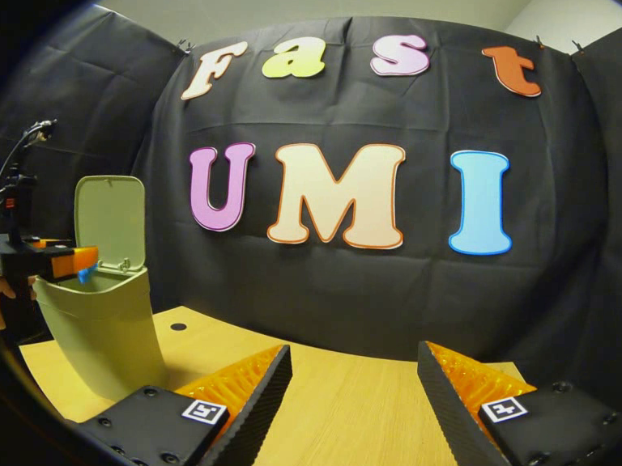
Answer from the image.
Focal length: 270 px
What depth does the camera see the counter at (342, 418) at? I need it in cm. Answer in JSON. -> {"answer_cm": 36.6}
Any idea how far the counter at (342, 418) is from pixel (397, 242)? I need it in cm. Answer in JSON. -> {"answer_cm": 44.7}
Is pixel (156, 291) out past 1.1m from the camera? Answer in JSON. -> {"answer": false}
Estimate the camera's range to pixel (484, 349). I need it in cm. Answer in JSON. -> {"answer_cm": 51.2}
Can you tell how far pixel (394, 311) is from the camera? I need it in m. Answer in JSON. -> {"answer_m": 0.595}
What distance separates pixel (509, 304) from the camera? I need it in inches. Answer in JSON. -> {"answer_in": 19.0}
